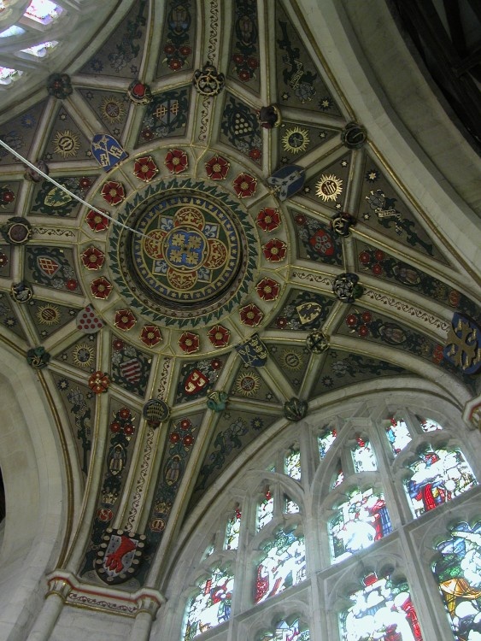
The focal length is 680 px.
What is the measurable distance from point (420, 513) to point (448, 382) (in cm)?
184

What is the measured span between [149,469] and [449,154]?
6.73m

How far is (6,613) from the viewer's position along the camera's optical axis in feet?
29.0

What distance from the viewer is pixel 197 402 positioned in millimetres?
11656

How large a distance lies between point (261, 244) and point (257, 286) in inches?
27.7

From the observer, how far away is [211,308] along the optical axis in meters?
11.5

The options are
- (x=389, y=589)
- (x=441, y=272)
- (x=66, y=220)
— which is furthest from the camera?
(x=66, y=220)

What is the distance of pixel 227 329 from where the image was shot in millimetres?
11547

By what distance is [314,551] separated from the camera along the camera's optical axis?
28.2 ft

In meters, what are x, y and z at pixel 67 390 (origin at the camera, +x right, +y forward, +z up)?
(-2.91, 11.50, -1.17)

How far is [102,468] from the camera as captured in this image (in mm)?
11188

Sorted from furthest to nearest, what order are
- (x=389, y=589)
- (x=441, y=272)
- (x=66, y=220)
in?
(x=66, y=220), (x=441, y=272), (x=389, y=589)

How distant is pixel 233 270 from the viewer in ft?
37.4

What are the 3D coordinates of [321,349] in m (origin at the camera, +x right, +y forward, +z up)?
(1.29, 10.87, -0.46)

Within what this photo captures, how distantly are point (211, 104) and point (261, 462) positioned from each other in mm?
5728

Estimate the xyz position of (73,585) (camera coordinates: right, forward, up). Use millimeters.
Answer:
(-2336, 9508, -3688)

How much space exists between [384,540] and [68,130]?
7510mm

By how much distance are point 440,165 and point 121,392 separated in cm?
631

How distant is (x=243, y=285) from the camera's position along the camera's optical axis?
11.3 meters

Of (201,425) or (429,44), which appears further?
(201,425)

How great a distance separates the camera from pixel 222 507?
35.7 feet

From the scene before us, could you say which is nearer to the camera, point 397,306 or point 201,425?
point 397,306

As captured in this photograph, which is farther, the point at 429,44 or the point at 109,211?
the point at 109,211
